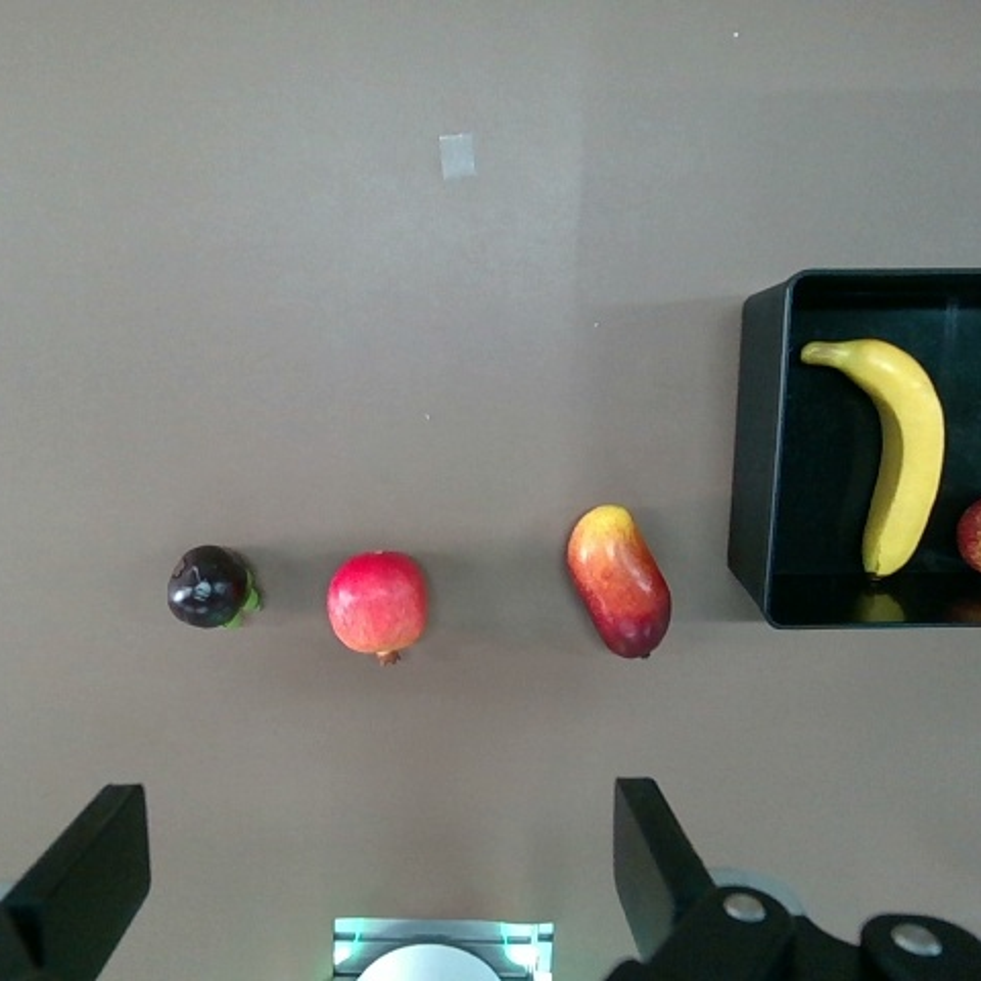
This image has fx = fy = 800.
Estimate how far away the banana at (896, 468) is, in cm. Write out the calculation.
Physical span ≈ 15.9 cm
Opposite edges: (858, 340), (919, 542)
Span in pixels = √((919 − 858)² + (542 − 340)²) = 211 px
Distance from the camera = focal length × physical span / span in pixels = 800 × 15.9 / 211 = 60.3 cm
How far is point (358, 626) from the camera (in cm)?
58.3
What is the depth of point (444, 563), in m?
0.640
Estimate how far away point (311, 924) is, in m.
0.709
